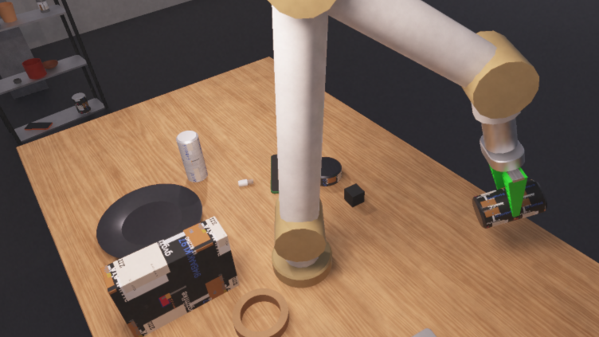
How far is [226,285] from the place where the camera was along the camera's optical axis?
0.873 meters

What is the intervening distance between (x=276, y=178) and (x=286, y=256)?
0.329 meters

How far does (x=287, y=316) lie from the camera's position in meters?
0.809

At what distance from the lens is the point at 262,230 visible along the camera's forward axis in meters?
1.003

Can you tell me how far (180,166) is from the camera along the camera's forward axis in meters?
1.194

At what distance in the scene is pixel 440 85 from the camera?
2.765 metres

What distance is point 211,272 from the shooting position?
2.710ft

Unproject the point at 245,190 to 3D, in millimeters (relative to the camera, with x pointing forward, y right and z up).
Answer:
(1110, -136, -55)

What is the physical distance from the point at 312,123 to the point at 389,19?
187 mm

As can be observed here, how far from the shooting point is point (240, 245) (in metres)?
0.973

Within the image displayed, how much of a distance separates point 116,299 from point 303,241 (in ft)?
1.075

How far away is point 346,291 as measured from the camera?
868 mm

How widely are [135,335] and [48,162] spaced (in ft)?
2.199

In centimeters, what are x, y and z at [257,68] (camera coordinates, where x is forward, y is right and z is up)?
(160.5, -15.4, 37.2)

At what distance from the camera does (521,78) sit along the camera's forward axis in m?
0.602

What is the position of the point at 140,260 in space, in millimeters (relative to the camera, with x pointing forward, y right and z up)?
(764, -274, -158)

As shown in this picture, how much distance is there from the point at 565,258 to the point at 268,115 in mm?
887

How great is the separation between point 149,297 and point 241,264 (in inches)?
8.36
